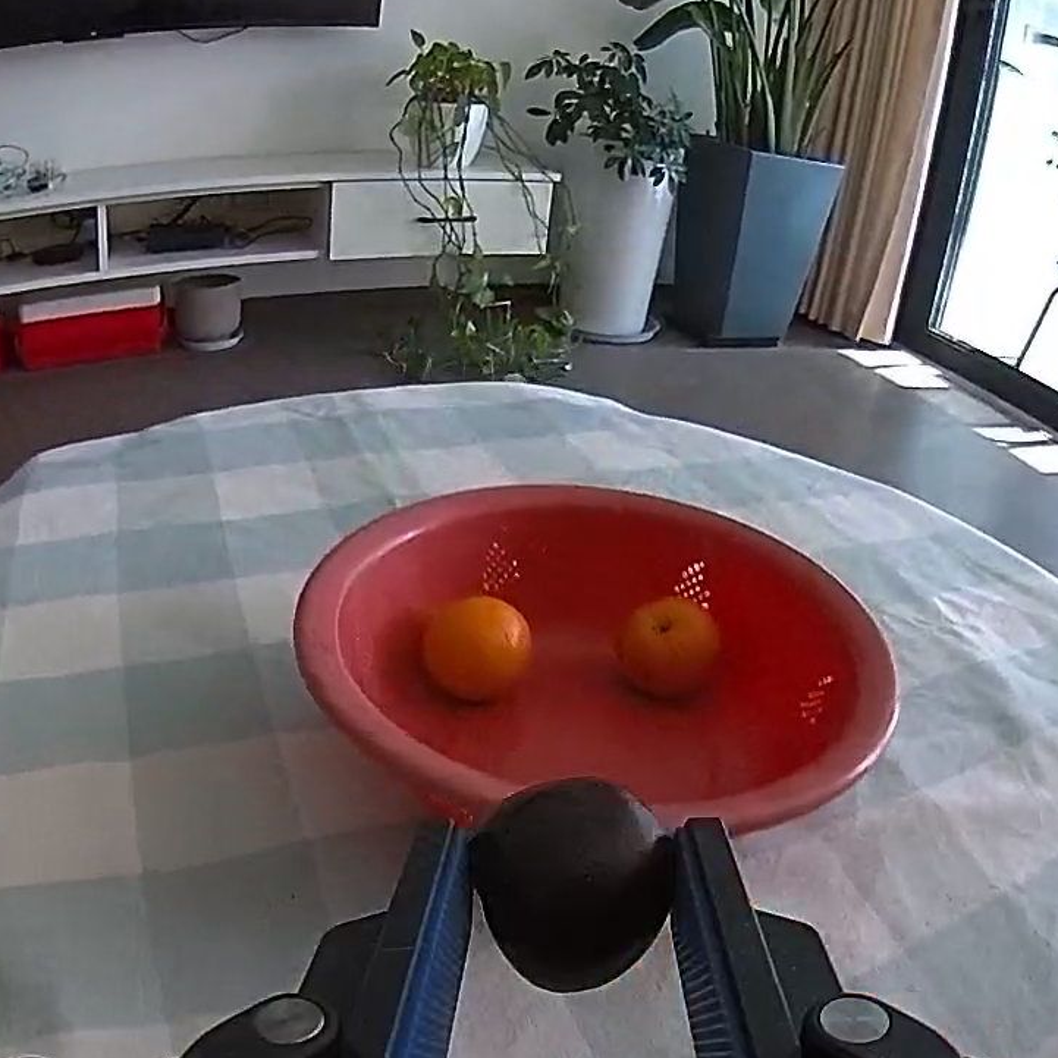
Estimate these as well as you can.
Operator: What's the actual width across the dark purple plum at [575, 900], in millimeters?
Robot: 27 millimetres
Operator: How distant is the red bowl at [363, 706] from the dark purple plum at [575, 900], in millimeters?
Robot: 146 millimetres
